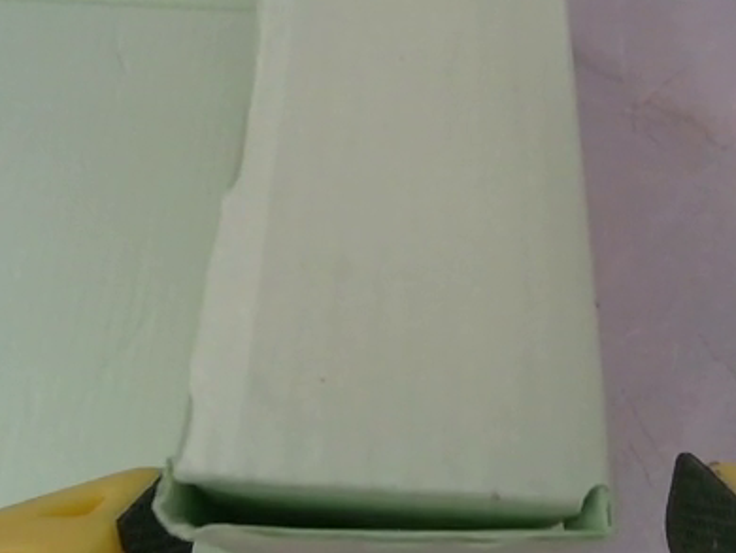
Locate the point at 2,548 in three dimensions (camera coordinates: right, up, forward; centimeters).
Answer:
(-3.5, -2.6, 7.5)

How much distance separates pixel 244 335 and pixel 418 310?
0.061 feet

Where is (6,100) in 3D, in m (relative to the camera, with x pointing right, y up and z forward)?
(-0.095, 0.046, 0.199)

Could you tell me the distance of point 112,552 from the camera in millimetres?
76

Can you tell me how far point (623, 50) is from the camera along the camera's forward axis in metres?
0.21

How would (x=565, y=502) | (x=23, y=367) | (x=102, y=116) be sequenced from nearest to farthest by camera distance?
(x=565, y=502) → (x=23, y=367) → (x=102, y=116)

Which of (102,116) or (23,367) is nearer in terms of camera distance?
(23,367)

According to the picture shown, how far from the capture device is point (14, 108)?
0.20 m

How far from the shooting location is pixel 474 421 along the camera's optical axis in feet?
0.25

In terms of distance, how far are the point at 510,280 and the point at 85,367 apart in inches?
4.76

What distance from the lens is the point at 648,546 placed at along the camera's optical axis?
0.516 ft

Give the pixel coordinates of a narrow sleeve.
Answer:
(412, 150)

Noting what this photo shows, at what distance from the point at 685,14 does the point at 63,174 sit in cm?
18.2

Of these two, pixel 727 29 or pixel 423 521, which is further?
pixel 727 29

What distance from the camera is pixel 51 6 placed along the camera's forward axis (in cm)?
21.1

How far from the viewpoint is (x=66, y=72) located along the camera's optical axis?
0.664ft

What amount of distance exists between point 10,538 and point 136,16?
170 millimetres

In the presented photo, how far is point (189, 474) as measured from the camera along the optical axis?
7.4 centimetres
